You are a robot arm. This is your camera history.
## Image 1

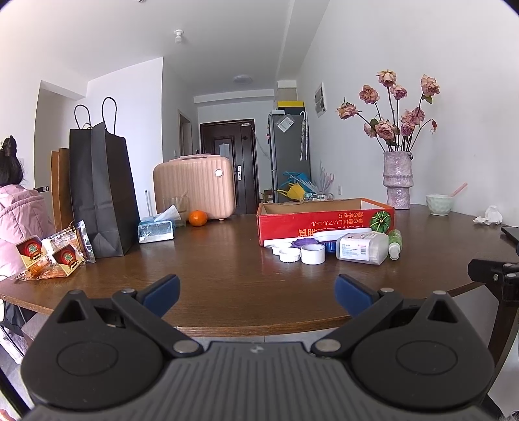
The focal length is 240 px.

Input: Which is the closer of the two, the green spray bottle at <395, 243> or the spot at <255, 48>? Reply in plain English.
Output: Looks like the green spray bottle at <395, 243>.
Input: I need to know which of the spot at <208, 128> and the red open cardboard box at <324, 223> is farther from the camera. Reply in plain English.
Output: That's the spot at <208, 128>.
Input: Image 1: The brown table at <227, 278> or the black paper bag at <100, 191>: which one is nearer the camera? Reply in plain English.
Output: The brown table, it seems.
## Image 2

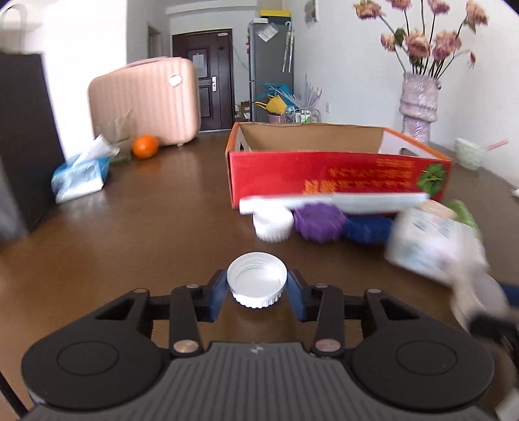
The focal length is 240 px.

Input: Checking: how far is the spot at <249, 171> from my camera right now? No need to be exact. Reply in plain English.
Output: Roughly 0.3m from the viewpoint.
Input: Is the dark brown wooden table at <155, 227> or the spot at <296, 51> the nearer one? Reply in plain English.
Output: That's the dark brown wooden table at <155, 227>.
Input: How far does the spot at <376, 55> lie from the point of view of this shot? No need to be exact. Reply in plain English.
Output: Roughly 1.0m.
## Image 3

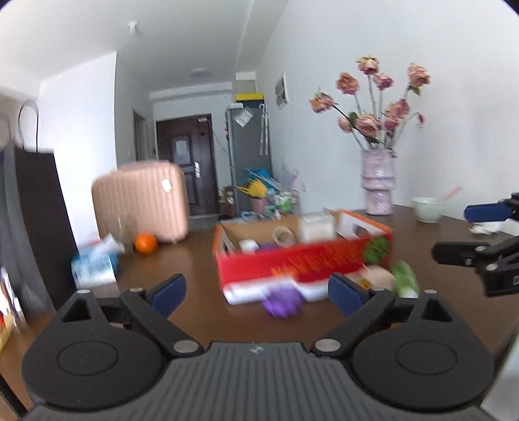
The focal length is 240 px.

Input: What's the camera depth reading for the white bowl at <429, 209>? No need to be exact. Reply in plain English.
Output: 0.6m or so.
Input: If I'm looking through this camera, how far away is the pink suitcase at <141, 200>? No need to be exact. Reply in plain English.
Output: Around 0.6m.
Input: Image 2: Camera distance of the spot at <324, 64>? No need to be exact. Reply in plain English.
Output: Close to 1.7m.
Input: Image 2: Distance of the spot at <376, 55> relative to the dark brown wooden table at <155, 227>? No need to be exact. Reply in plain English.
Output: It comes to 1.4m.
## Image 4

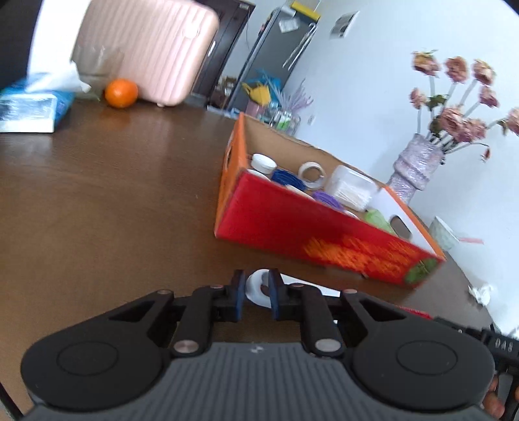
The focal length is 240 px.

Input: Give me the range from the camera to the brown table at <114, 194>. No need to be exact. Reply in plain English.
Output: Close to 0.2m.
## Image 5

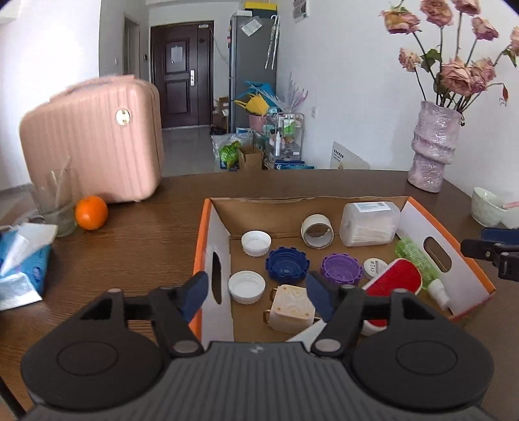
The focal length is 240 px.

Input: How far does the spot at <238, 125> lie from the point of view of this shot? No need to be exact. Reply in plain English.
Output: It's 2.8m away.
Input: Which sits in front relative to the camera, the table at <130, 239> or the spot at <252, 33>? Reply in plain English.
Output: The table at <130, 239> is closer to the camera.
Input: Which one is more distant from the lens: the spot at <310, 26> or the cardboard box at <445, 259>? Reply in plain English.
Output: The spot at <310, 26> is the more distant one.
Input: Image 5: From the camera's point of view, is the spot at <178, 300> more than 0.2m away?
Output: Nope
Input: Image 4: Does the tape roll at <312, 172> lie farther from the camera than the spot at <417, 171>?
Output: Nope
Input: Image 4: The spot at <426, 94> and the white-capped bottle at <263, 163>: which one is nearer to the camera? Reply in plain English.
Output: I'd say the white-capped bottle at <263, 163>.
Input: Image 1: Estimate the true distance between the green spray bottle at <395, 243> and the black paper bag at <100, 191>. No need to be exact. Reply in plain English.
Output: Roughly 0.6m.
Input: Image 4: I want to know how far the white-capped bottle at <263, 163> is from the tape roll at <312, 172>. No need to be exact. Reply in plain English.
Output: About 0.1m, straight-line.
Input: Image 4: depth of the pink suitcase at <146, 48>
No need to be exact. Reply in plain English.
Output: It's roughly 0.3m from the lens.
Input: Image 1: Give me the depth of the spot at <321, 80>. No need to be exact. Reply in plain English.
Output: 2.3m.
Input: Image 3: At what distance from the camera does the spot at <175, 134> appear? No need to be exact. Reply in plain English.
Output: The spot at <175, 134> sits about 4.5m away.
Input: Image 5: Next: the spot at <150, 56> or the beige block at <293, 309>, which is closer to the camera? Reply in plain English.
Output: Looks like the beige block at <293, 309>.
